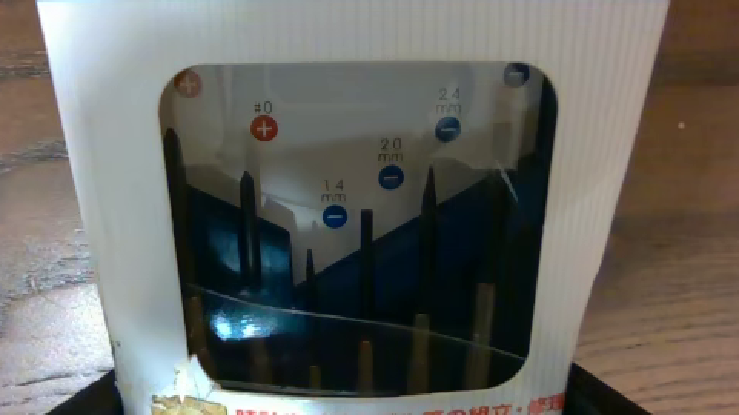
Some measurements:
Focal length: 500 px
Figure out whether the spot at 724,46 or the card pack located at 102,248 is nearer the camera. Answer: the card pack located at 102,248
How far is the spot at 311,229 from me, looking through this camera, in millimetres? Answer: about 72 mm
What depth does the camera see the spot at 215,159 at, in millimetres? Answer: about 68 mm
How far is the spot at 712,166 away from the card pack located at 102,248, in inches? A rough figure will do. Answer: about 4 in
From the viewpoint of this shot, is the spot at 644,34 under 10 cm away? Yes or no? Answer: yes
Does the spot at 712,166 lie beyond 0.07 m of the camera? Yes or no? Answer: yes
